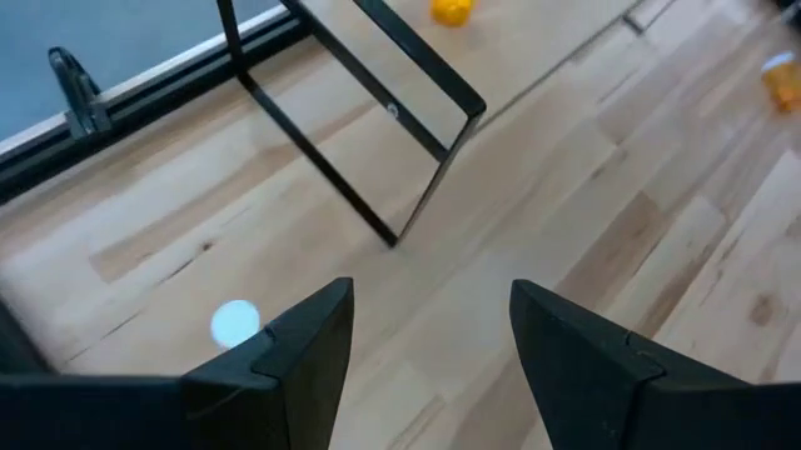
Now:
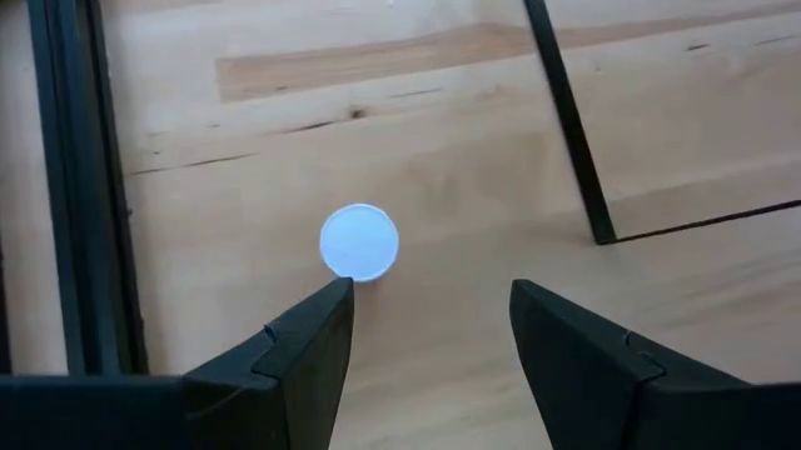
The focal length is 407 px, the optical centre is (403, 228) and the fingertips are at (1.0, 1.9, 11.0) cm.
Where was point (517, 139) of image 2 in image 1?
[314, 212]
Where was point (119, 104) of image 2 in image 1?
[29, 321]
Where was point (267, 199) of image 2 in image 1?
[169, 331]
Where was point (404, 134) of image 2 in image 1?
[243, 244]
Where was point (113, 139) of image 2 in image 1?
[38, 346]
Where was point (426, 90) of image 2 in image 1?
[243, 210]
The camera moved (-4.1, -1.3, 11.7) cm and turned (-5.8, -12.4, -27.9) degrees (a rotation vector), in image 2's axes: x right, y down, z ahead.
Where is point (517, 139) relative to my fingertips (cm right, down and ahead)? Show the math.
Match in image 1: (314, 212)
Lens distortion: small
Corrected for the turn = (314, 212) rotated by (5.8, 12.4, 27.9) degrees = (427, 154)
Parallax in x = 427 - 517 = -90 px
Pixels from centre = 427 - 403 = 24 px
Depth = (focal length × move right - pixels from centre × move ahead) / parallax = (407 × (-4.1) - 24 × 11.7) / (-90) = (-1668.7 - 280.8) / (-90) = -1949.5 / (-90) = 21.7 cm
Right of the camera = (x - centre x) × depth / focal length = (517 - 403) × 21.7 / 407 = 6.1 cm
Down from the camera = (y - centre y) × depth / focal length = (139 - 228) × 21.7 / 407 = -4.7 cm
Offset = (right, down, depth) - fingertips = (6.1, -4.7, 21.7) - (1.0, 1.9, 11.0) = (5.1, -6.6, 10.7) cm
Between the fingers? no
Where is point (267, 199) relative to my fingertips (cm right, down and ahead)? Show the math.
Match in image 1: (169, 331)
Lens distortion: small
Corrected for the turn = (169, 331) rotated by (5.8, 12.4, 27.9) degrees = (264, 193)
Parallax in y = 193 - 199 = -6 px, too small to triangulate
Depth by eye ≈ 20.7 cm
Right of the camera = (x - centre x) × depth / focal length = (267 - 403) × 20.7 / 407 = -6.9 cm
Down from the camera = (y - centre y) × depth / focal length = (199 - 228) × 20.7 / 407 = -1.5 cm
Offset = (right, down, depth) - fingertips = (-6.9, -1.5, 20.7) - (1.0, 1.9, 11.0) = (-7.9, -3.4, 9.7) cm
Between the fingers? no
